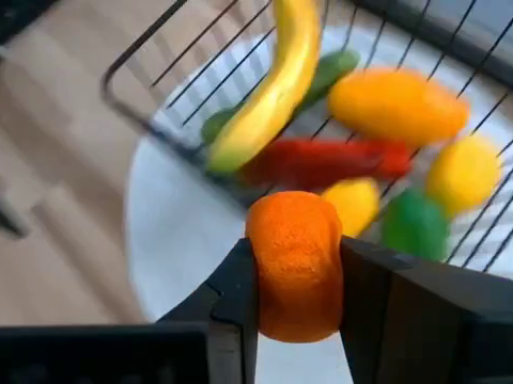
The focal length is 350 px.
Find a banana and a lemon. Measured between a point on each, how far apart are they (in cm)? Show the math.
Banana: at (252, 128), depth ≈ 26.6 cm
Lemon: at (463, 176), depth ≈ 26.6 cm
Difference across the image ≈ 16.7 cm
Depth difference = 26.6 − 26.6 = 0.0 cm
Total distance = √(difference across the image² + depth difference²) = √(16.7² + 0.0²) = 16.7 cm
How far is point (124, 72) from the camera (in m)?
0.41
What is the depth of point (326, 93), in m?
0.33
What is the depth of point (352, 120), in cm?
30.1
